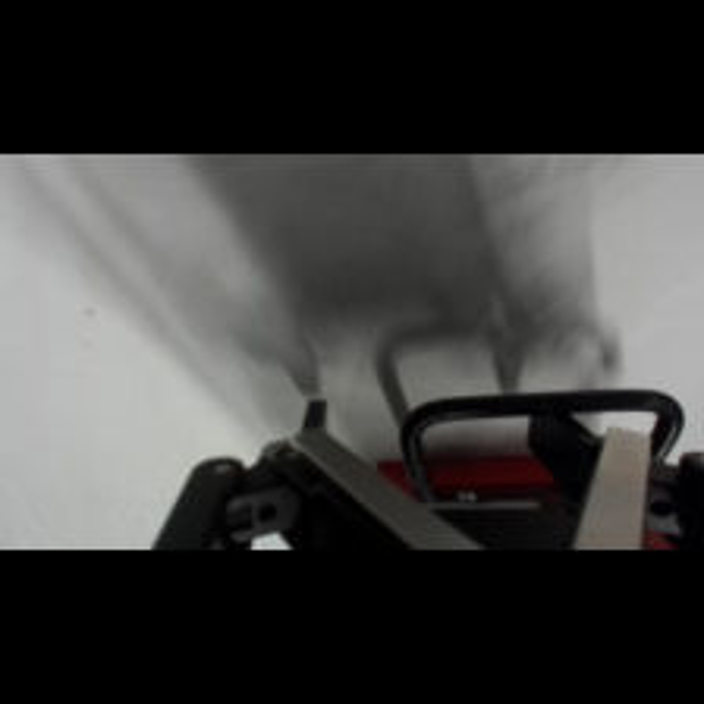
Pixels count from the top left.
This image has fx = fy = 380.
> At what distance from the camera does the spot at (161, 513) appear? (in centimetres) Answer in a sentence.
The distance between the lens and the spot at (161, 513) is 21.4 centimetres.
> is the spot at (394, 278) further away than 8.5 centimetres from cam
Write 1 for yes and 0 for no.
1
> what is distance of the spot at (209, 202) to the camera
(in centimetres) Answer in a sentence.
The distance from the camera to the spot at (209, 202) comes out to 12.5 centimetres.
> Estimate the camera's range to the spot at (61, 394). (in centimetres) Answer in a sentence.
Seen from the camera, the spot at (61, 394) lies at a depth of 16.6 centimetres.
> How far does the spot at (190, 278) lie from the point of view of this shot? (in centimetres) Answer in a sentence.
From the viewpoint of this photo, the spot at (190, 278) is 13.9 centimetres away.
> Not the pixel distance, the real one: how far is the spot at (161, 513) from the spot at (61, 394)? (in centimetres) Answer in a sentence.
The direct distance between the spot at (161, 513) and the spot at (61, 394) works out to 8.9 centimetres.
